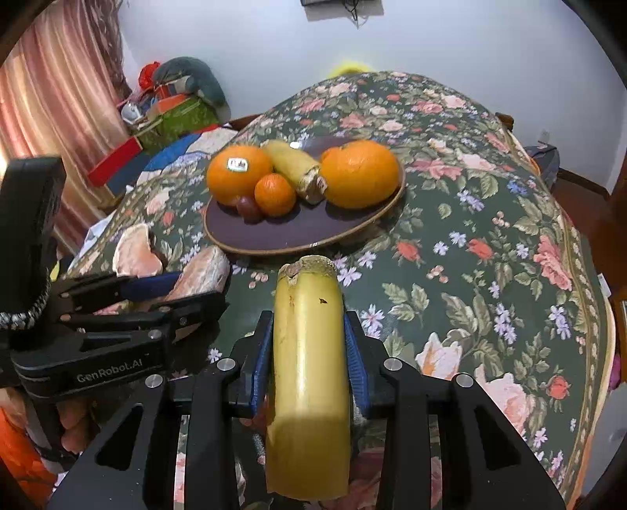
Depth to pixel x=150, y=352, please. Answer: 83 millimetres.
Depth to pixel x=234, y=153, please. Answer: 205 millimetres.
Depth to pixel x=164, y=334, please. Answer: 95 millimetres.
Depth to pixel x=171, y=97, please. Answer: 1122 millimetres.
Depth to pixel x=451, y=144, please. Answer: 256 millimetres.
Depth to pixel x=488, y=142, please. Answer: 273 millimetres.
